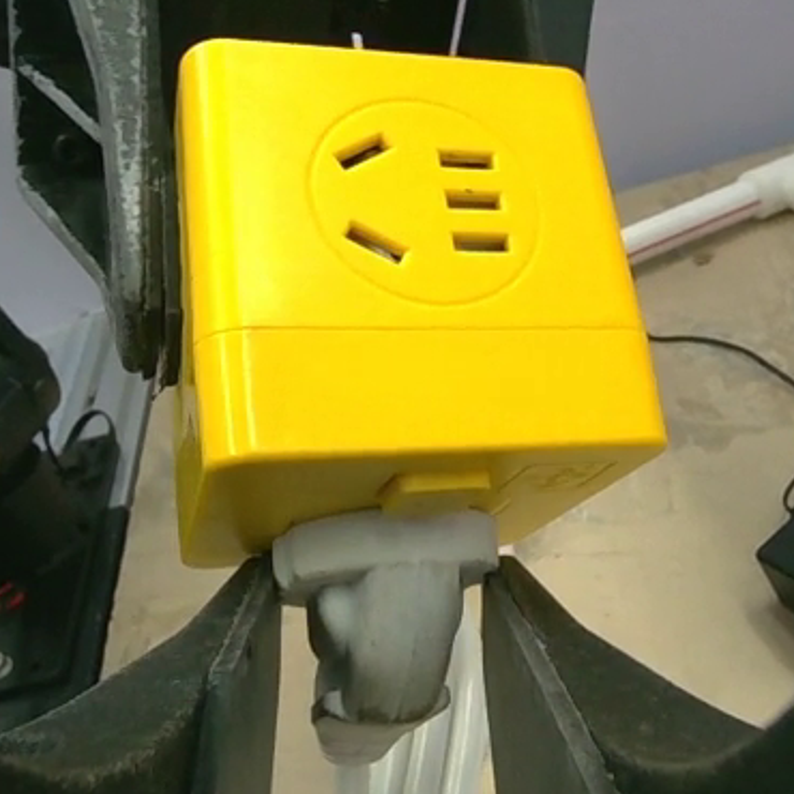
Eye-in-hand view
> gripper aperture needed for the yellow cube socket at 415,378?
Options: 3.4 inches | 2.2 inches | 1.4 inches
2.2 inches
